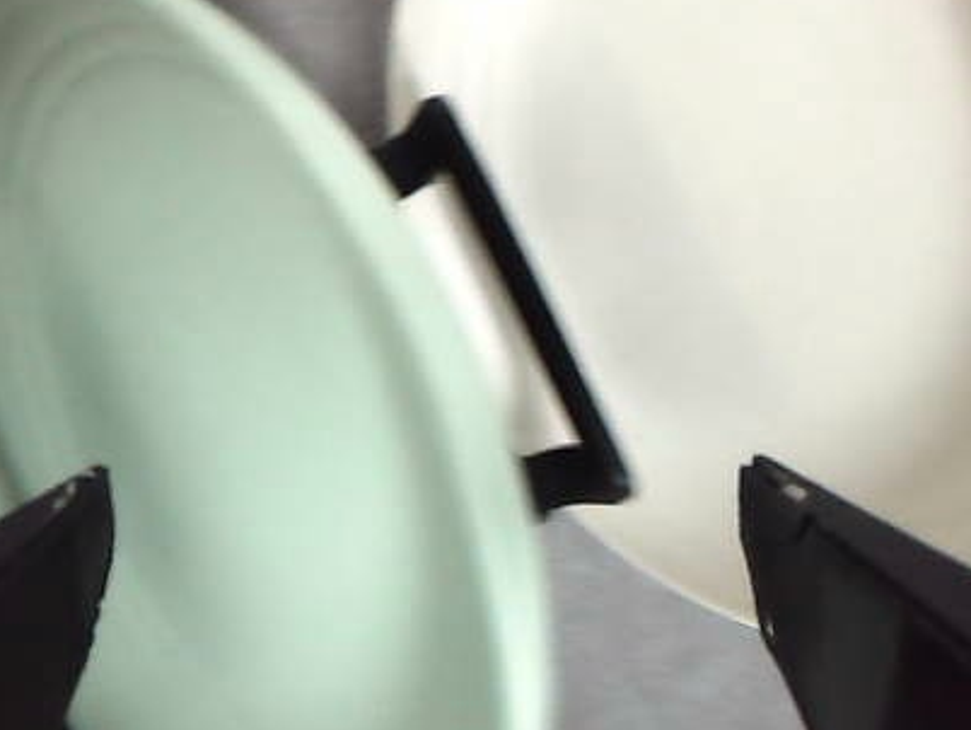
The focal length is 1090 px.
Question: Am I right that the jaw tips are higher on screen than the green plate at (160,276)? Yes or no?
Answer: No.

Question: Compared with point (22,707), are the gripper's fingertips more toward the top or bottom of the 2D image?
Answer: Top.

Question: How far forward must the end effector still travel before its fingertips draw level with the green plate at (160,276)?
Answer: About 9.6 cm.

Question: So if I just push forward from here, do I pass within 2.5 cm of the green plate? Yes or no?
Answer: No

